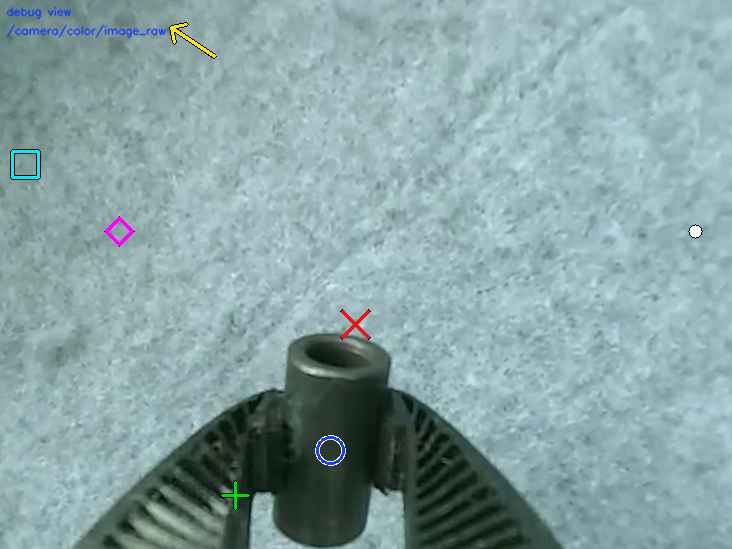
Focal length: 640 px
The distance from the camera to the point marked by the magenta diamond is 19.2 cm.
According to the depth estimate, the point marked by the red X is 17.2 cm from the camera.
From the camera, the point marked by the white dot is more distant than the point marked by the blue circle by 5.1 cm.
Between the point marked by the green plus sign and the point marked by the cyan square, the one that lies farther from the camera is the point marked by the cyan square.
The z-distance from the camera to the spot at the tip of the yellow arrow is 19.7 cm.
